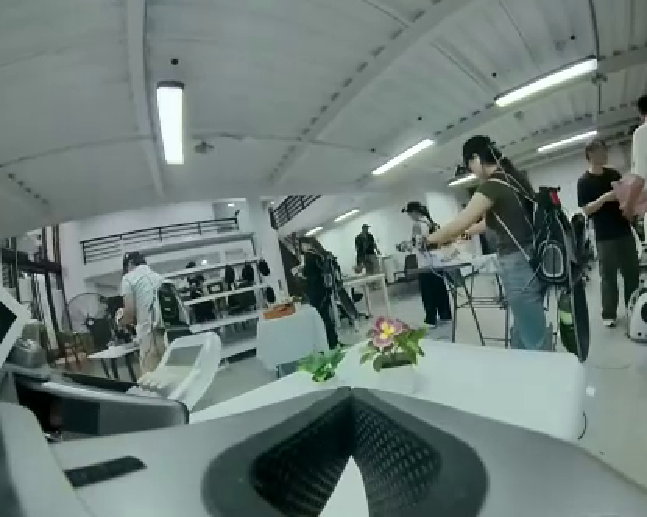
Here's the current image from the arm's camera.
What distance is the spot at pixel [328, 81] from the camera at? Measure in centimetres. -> I'd estimate 212.5 centimetres.
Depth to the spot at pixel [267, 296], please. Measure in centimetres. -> The depth is 345.4 centimetres.
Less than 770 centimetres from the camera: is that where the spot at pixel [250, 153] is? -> Yes.
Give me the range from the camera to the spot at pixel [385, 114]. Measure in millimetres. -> Approximately 2818 millimetres.
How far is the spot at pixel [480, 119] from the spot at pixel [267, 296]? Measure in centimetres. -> Best guess: 415.4 centimetres.
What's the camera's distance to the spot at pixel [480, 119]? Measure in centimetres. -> I'd estimate 276.5 centimetres.
